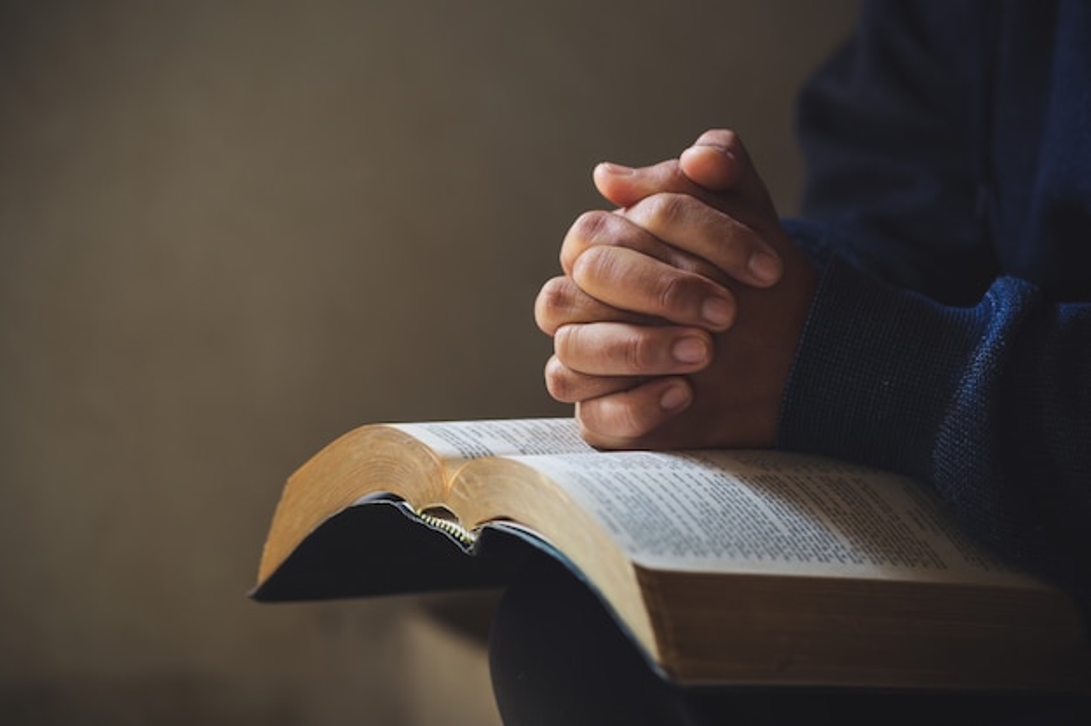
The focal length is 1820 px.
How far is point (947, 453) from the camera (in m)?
0.655
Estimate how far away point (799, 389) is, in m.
0.683
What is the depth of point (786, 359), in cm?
69.1
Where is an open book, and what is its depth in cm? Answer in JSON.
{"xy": [678, 552], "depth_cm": 56.6}
